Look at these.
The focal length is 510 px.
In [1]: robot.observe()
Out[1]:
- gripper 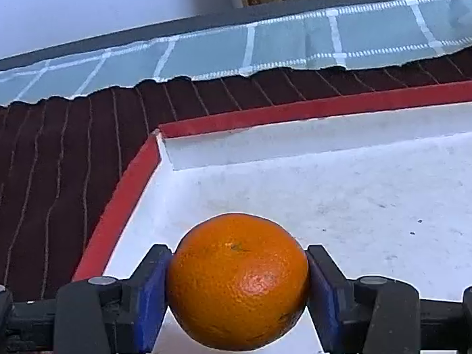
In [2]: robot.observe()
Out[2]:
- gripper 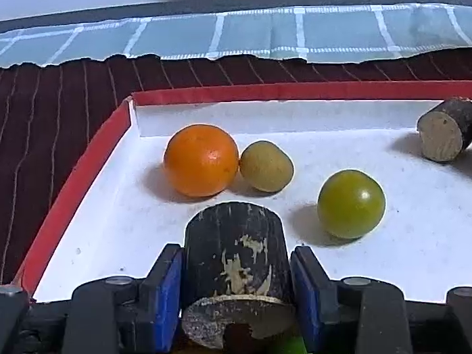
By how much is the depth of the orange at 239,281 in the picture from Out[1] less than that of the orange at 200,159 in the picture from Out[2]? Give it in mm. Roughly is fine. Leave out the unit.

150

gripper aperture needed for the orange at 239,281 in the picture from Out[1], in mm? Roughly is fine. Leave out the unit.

38

